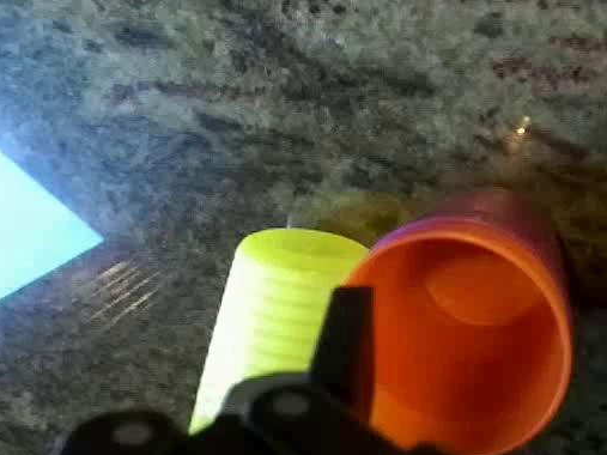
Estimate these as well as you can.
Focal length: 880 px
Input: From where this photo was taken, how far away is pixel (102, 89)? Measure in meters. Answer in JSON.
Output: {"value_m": 0.399}
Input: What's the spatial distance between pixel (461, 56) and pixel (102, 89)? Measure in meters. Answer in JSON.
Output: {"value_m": 0.159}
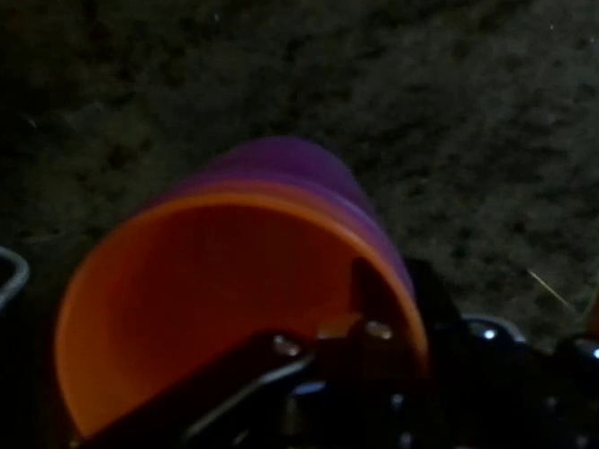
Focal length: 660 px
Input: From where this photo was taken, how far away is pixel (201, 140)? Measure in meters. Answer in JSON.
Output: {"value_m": 0.240}
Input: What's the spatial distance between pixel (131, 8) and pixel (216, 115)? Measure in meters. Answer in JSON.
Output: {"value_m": 0.047}
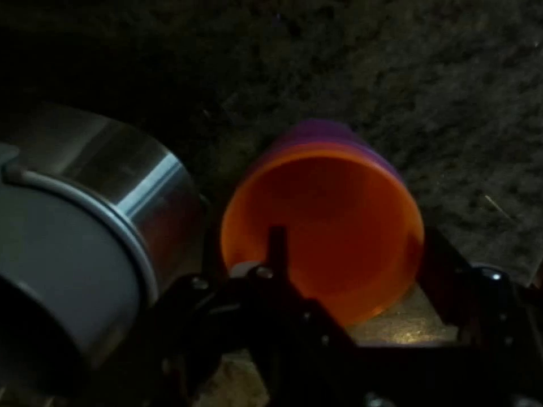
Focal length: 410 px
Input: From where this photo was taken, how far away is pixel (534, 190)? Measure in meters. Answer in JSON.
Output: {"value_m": 0.250}
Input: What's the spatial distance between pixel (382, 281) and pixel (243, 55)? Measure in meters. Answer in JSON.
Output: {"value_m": 0.145}
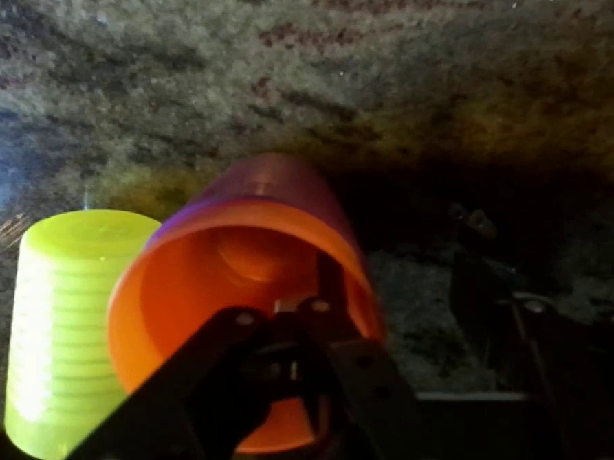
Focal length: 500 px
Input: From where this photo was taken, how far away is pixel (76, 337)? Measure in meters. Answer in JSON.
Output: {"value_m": 0.187}
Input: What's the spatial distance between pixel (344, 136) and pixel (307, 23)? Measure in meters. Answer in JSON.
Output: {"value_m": 0.048}
